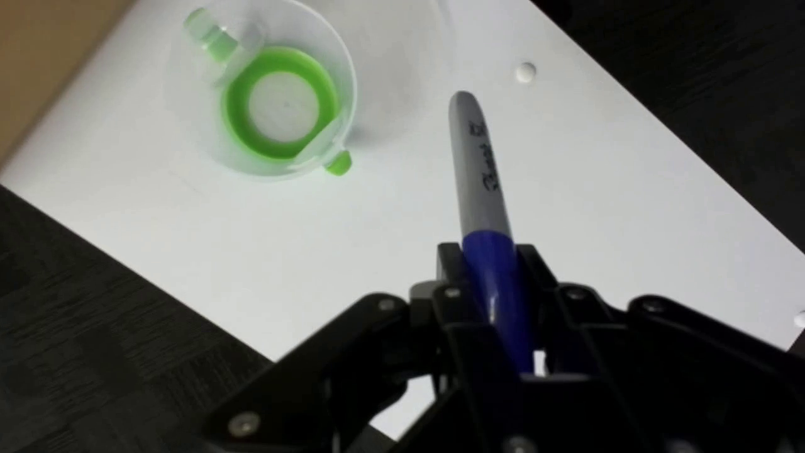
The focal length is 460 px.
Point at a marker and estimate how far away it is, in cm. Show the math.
Pixel: (487, 244)
Endpoints: (463, 239), (509, 229)
Size in pixels = √((509 − 463)² + (239 − 229)²) = 47 px
True size ≈ 1.7 cm
Distance from the camera = focal length × true size / size in pixels = 460 × 1.7 / 47 = 16.6 cm
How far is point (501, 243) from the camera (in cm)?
15.8
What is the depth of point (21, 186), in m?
0.278
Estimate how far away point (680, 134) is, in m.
1.000
